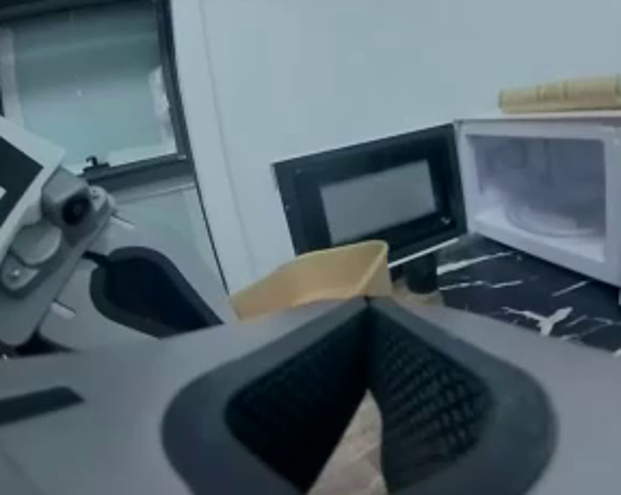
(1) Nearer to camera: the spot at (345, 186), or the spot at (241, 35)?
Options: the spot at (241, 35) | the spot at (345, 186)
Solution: the spot at (345, 186)
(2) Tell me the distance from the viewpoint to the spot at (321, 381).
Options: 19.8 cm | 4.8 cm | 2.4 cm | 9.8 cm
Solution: 9.8 cm
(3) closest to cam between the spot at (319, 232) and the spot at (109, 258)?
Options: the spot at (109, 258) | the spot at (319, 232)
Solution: the spot at (109, 258)
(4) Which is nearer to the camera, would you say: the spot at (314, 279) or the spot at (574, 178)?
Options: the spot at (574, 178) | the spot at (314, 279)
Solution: the spot at (314, 279)
